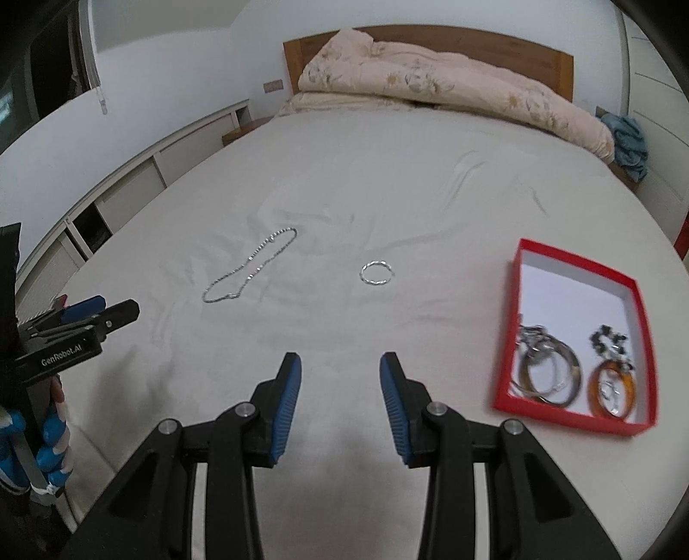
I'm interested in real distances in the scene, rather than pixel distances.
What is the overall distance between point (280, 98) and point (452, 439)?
7.010 feet

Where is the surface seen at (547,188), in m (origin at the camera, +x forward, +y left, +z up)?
(0.414, -0.452, 0.221)

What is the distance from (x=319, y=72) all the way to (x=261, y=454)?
1.525 metres

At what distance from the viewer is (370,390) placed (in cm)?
21.6

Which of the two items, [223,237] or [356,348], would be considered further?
[223,237]

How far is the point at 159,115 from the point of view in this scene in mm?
995

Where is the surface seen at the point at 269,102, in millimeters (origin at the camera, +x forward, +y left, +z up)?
(1595, 545, 1430)

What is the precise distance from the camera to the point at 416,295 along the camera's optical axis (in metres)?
0.278

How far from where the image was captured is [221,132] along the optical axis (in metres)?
1.508

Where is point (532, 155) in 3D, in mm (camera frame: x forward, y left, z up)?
(545, -561, 391)

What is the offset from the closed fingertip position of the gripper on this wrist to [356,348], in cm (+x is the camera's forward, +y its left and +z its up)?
(11.7, -1.4, -1.9)

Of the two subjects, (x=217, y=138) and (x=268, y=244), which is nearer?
(x=268, y=244)

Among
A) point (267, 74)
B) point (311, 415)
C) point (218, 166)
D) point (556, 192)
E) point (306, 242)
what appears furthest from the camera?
point (267, 74)

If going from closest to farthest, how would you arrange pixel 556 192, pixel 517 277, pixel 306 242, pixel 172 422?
pixel 172 422 < pixel 517 277 < pixel 306 242 < pixel 556 192

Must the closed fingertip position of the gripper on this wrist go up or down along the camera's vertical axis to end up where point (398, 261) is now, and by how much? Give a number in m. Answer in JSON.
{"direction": "up", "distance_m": 0.071}

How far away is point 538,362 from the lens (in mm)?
195

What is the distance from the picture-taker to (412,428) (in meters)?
0.073

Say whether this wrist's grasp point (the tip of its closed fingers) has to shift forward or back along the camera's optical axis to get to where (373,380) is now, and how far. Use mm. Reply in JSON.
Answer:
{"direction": "forward", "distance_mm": 93}

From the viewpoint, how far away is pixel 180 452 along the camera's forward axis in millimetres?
58

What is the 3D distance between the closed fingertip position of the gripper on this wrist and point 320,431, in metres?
0.107

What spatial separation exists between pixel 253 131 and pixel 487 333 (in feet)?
4.281

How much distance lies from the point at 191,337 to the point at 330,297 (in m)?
0.177

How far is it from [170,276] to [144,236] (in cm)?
26.3

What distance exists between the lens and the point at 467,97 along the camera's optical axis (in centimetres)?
82.0

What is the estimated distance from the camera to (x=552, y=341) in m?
0.200

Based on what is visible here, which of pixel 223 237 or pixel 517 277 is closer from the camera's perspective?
pixel 517 277

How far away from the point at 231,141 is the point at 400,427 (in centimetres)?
198.6
